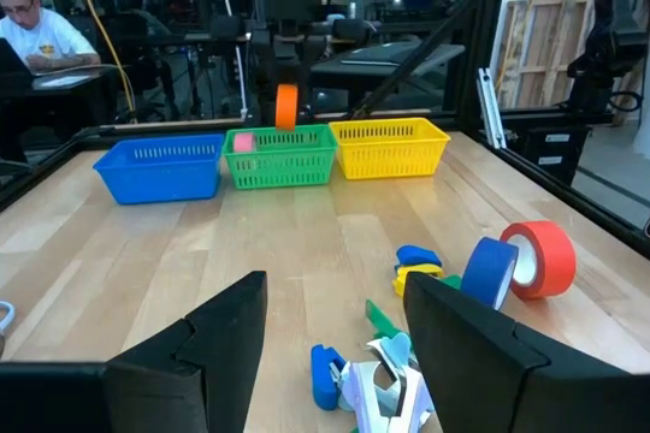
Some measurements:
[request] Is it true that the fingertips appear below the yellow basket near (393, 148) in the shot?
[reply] Yes.
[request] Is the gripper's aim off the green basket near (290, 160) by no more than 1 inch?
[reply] No.
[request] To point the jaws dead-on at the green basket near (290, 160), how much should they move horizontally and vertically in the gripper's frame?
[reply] Left: 2.1 centimetres, then down: 4.3 centimetres.
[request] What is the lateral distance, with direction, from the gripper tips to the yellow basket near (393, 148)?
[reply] Right: 11.4 centimetres.
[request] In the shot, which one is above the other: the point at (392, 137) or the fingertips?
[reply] The point at (392, 137).
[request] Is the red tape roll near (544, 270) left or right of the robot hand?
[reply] Right.
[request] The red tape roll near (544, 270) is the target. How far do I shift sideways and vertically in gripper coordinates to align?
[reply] Right: 17.5 centimetres, then down: 7.9 centimetres.
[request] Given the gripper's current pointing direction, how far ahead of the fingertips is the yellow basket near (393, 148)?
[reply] 42.3 centimetres.
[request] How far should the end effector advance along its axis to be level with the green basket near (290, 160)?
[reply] 40.1 centimetres.
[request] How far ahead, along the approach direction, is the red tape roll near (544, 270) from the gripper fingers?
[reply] 16.6 centimetres.
